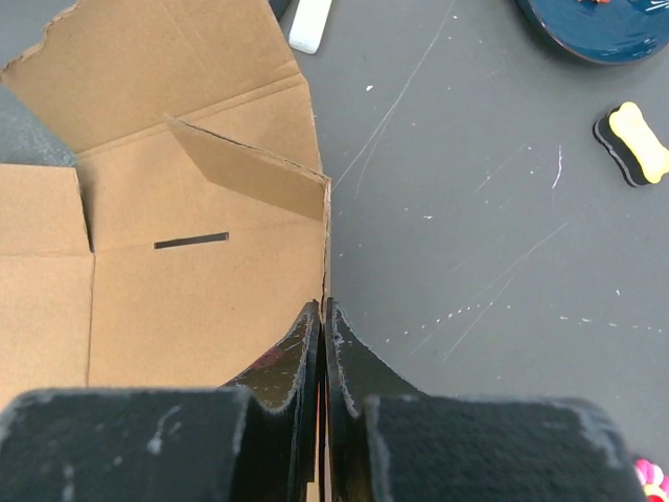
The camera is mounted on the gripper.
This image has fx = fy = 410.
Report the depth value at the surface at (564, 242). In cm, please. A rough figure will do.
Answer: The surface at (564, 242) sits 35cm from the camera.
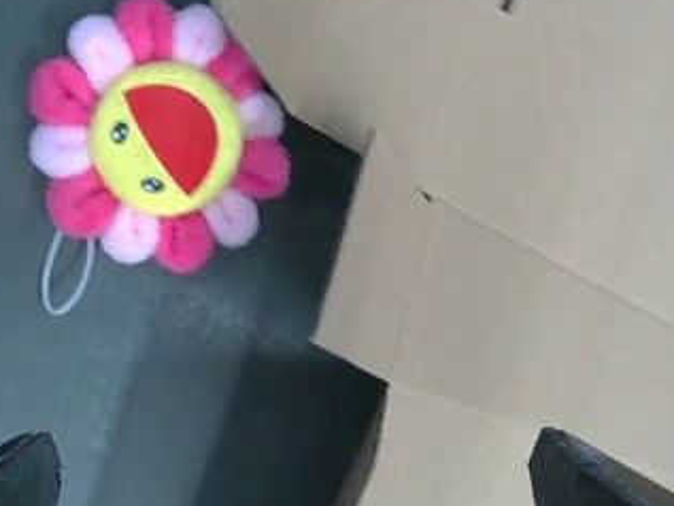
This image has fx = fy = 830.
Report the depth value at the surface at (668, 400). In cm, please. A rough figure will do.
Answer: The surface at (668, 400) sits 36cm from the camera.
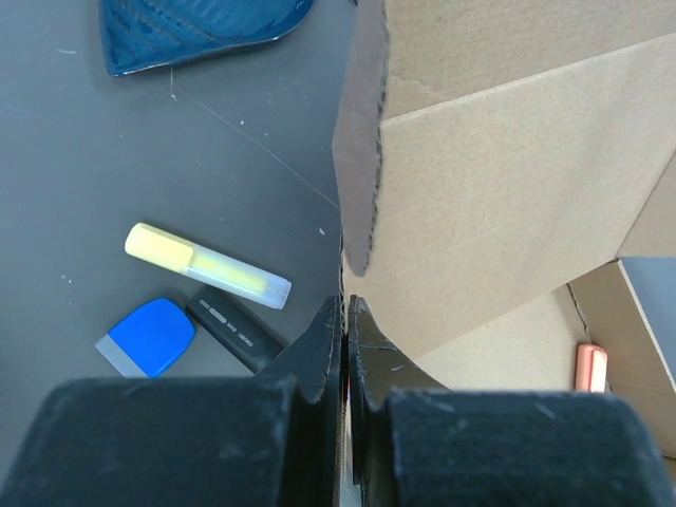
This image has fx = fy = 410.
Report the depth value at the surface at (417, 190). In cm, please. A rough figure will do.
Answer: The surface at (417, 190) sits 16cm from the camera.
